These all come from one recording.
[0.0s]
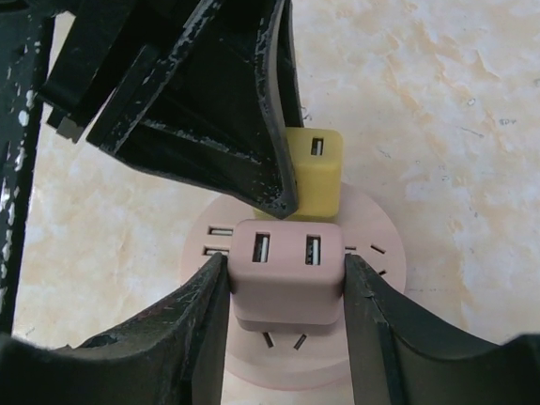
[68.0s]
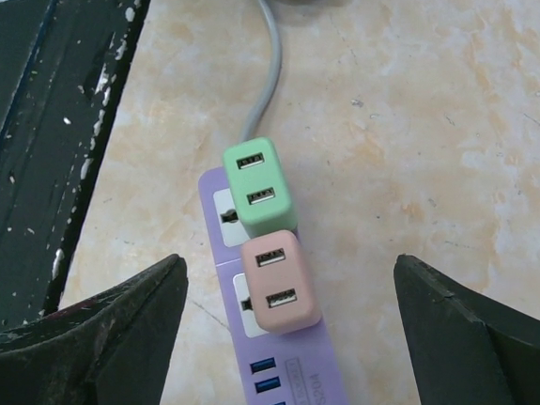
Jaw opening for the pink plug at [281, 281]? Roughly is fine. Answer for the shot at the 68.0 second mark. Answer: I'd estimate 3 cm.
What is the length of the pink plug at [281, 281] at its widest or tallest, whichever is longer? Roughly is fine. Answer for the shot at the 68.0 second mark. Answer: Looks like 4 cm.
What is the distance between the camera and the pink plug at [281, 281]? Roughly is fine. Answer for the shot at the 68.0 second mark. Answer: 17 cm from the camera.
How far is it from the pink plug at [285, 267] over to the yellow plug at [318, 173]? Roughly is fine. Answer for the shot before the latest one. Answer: Around 5 cm, point to point.
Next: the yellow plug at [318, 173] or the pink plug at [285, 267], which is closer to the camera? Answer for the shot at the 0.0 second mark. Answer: The nearer one is the pink plug.
